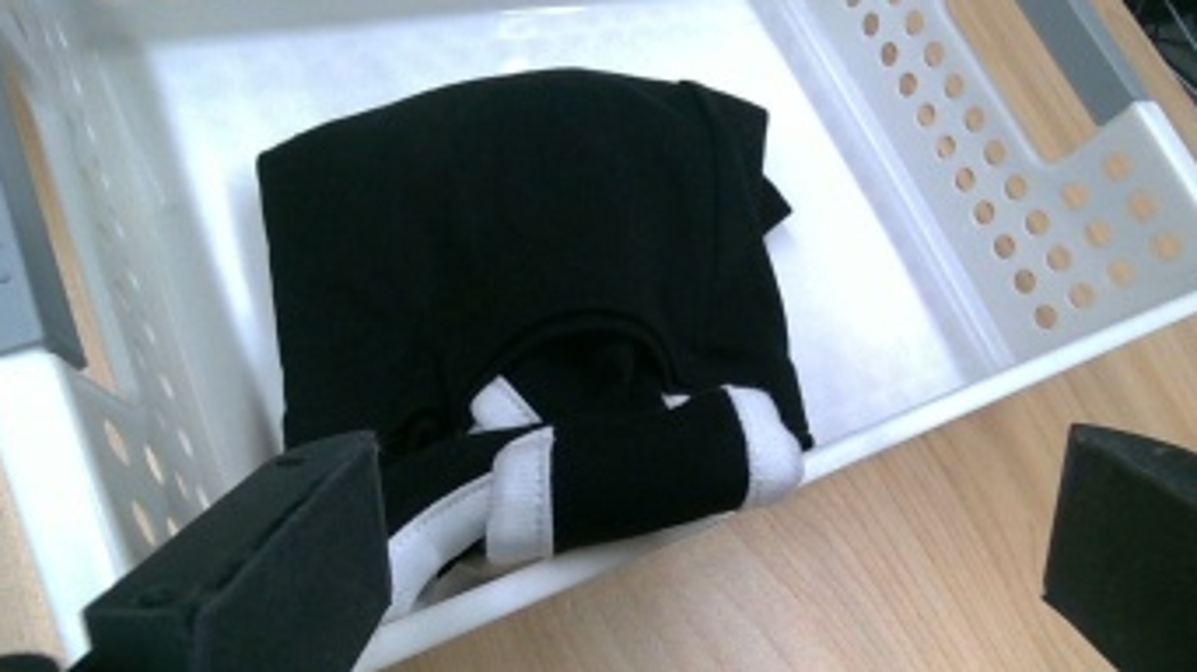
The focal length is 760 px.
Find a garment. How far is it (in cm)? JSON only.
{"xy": [519, 222], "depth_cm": 19.0}
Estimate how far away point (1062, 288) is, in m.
0.26
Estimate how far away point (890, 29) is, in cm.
29.2
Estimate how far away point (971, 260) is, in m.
0.29
